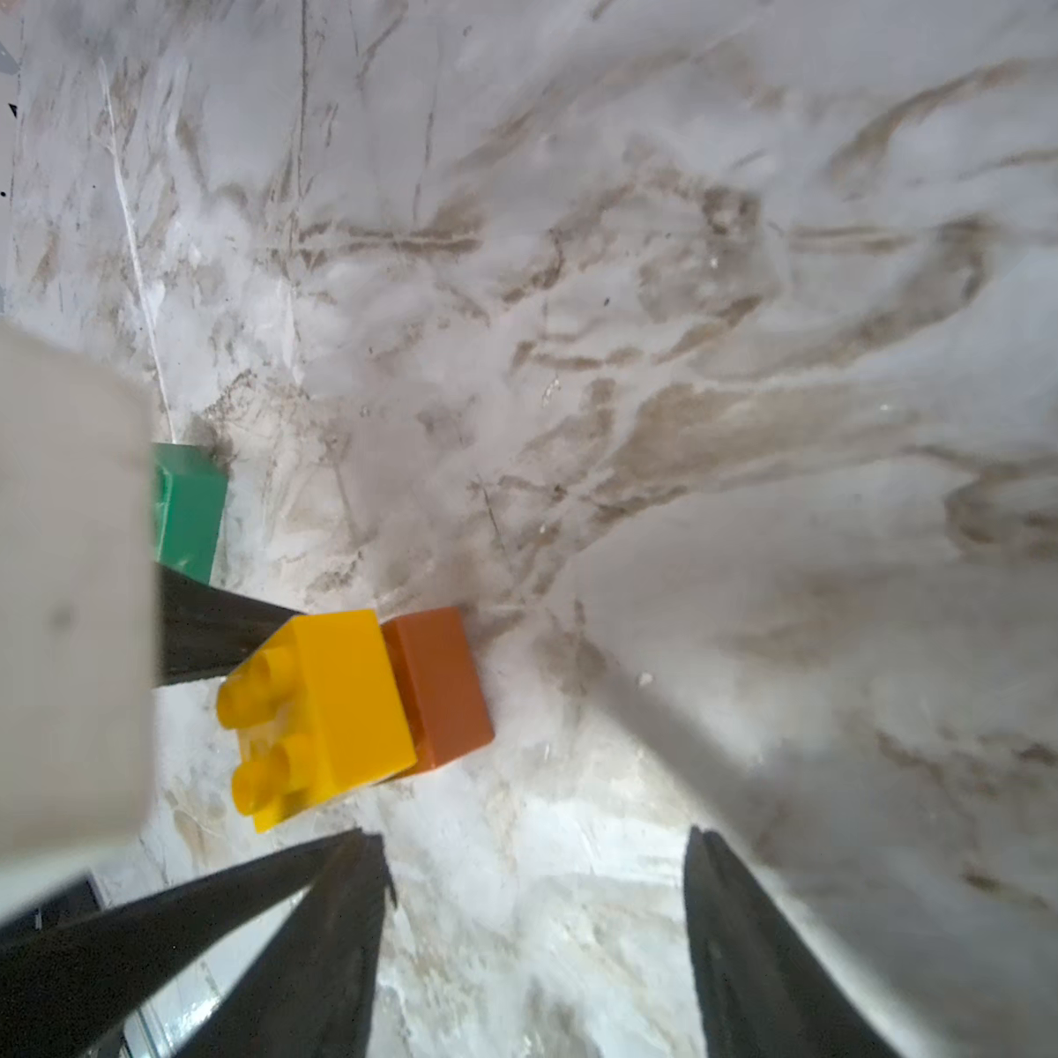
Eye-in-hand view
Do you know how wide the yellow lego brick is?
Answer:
~1.3 inches
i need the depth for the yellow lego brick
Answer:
~4.3 inches
